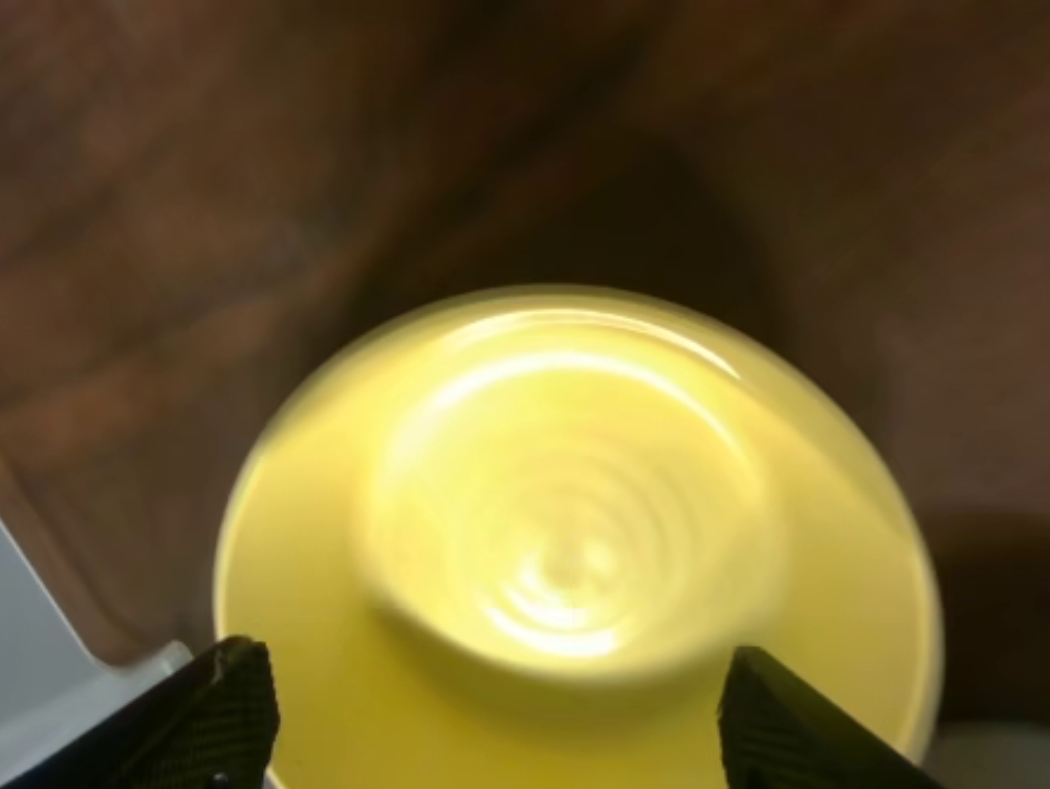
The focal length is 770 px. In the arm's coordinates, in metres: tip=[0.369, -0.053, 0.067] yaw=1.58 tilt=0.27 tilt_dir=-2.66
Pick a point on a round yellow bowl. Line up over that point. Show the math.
Round yellow bowl: pixel (559, 500)
Going straight down, the gripper lands at: (534, 515)
Error right in the picture: about 0.005 m
Error up in the picture: about 0.004 m
Picture right, in the arm's axes = (cos(yaw), sin(yaw)) = (cos(1.58), sin(1.58)) = (-0.009, 1.000)
Picture up, in the arm's axes = (-sin(yaw), cos(yaw)) = (-1.000, -0.009)
Move = error right * picture right + error up * picture up = 0.005 * (-0.009, 1.000) + 0.004 * (-1.000, -0.009) = (-0.004, 0.005) m
New position = tip + move = (0.369, -0.053) + (-0.004, 0.005) = (0.365, -0.048) m
Length of the move = sqrt((-0.004)^2 + 0.005^2) = 0.006 m
Lined up before moving (within 0.02 m)? 0.006 < 0.02, so yes
